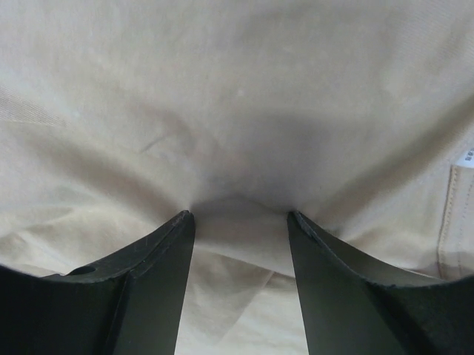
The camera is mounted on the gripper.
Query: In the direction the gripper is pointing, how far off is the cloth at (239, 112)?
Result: 2.4 centimetres
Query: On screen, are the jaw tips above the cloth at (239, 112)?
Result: no
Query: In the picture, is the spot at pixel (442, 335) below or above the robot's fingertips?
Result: below
